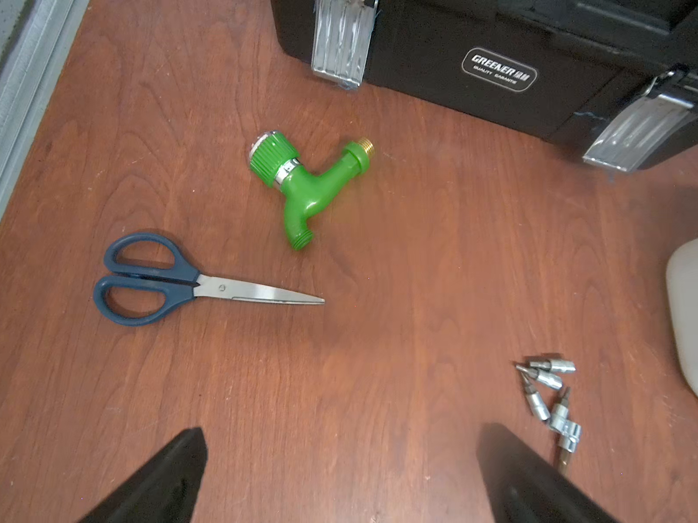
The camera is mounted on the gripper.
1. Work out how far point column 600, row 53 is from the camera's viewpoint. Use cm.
20.9 cm
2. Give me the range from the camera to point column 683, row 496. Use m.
0.225 m
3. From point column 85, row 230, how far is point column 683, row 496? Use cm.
50.8 cm
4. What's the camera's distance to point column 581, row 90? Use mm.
243 mm
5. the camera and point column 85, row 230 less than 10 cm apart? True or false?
false
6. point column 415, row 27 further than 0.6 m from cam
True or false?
false
